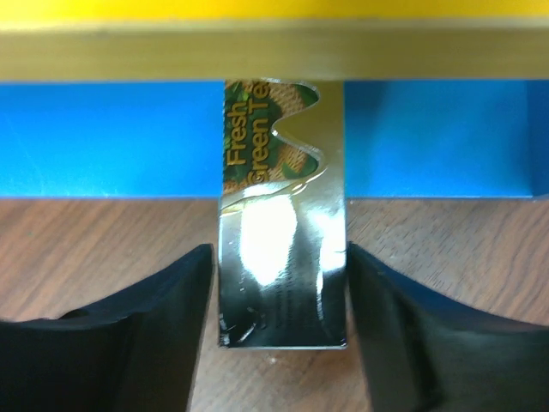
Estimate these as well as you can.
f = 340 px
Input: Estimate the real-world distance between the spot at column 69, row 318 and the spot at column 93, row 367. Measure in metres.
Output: ~0.019 metres
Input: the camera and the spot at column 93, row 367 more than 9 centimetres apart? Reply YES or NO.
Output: NO
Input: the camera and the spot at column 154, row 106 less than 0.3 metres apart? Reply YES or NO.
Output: YES
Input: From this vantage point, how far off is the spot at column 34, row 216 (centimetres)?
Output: Around 17.8 centimetres.
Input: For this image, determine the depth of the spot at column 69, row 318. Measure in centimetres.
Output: 7.1 centimetres from the camera.
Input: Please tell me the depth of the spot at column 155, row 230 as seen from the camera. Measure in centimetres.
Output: 17.6 centimetres from the camera.
